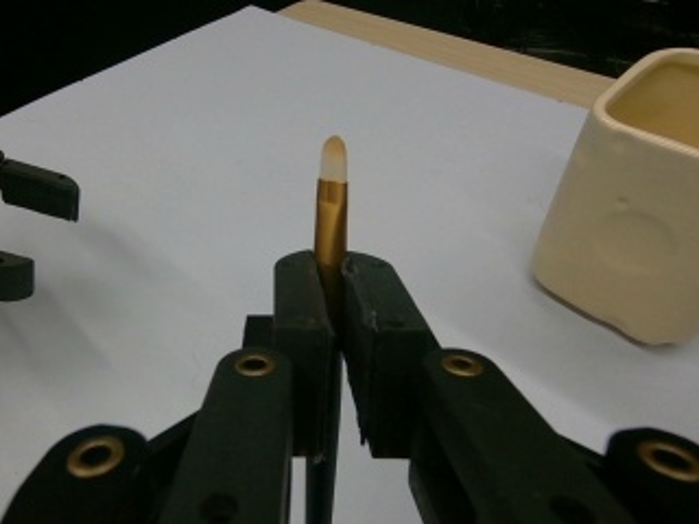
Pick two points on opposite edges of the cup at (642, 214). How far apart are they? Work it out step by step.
Real span ≈ 13.2 cm
Edge pixels: (642, 60), (642, 341)
Span in pixels = 341 - 60 = 281 px
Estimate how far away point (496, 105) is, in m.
0.406
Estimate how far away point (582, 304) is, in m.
0.248
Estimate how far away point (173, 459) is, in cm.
6.6
